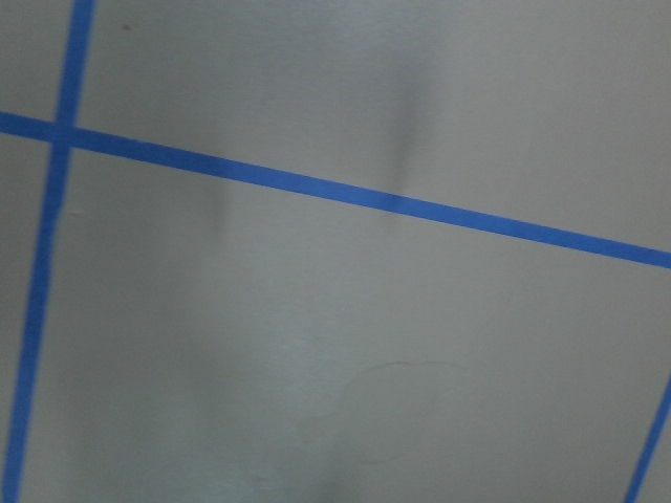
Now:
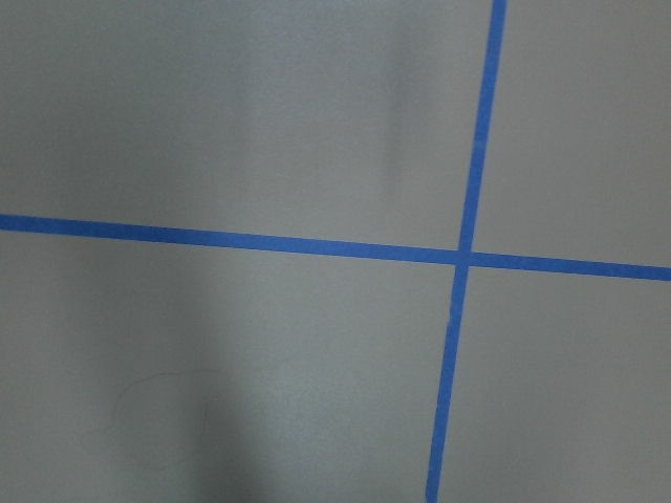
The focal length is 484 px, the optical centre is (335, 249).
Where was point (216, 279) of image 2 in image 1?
[465, 265]
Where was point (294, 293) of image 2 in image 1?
[538, 290]
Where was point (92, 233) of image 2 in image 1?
[348, 199]
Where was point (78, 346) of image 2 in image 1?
[307, 323]
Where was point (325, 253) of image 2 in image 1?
[579, 250]
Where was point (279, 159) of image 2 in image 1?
[556, 142]
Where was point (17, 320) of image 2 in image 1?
[248, 287]
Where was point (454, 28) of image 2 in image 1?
out of view
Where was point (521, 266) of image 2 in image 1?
out of view
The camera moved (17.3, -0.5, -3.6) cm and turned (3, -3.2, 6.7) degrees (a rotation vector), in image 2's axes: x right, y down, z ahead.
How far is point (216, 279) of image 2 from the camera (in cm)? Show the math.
Match in image 1: (465, 265)
Lens distortion: small
Corrected for the turn = (465, 265) rotated by (-3, 3.2, -6.7) degrees = (497, 274)
Shift in x = 497 - 216 = 281 px
Pixels from centre = 497 - 335 = 162 px
Depth = (focal length * move right - pixels from centre * move ahead) / shift = (484 * 17.3 - 162 * (-3.6)) / 281 = (8373.2 - (-583.2)) / 281 = 8956.4 / 281 = 31.9 cm
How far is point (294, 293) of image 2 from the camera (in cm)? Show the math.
Match in image 1: (538, 290)
Lens distortion: small
Corrected for the turn = (538, 290) rotated by (-3, 3.2, -6.7) degrees = (577, 291)
Shift in x = 577 - 294 = 283 px
Pixels from centre = 577 - 335 = 242 px
Depth = (focal length * move right - pixels from centre * move ahead) / shift = (484 * 17.3 - 242 * (-3.6)) / 283 = (8373.2 - (-871.2)) / 283 = 9244.4 / 283 = 32.7 cm
